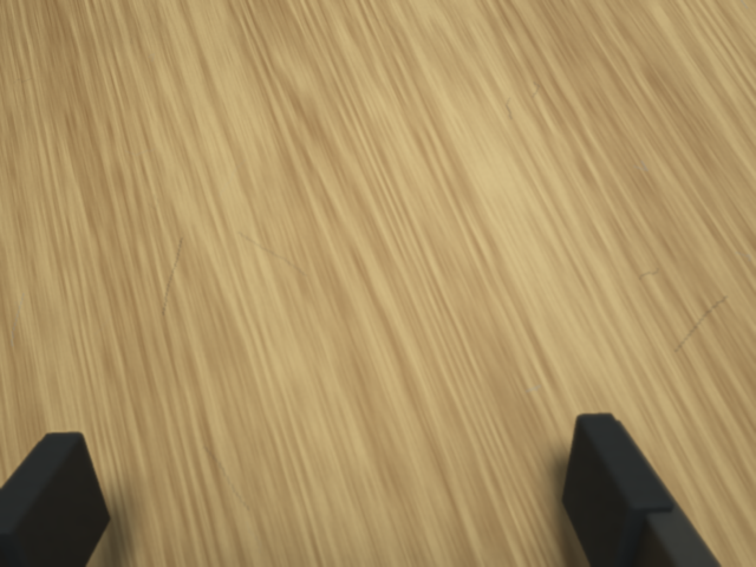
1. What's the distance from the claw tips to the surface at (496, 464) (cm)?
3.3
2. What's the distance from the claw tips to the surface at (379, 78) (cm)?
9.1
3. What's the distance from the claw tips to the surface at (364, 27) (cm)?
10.6
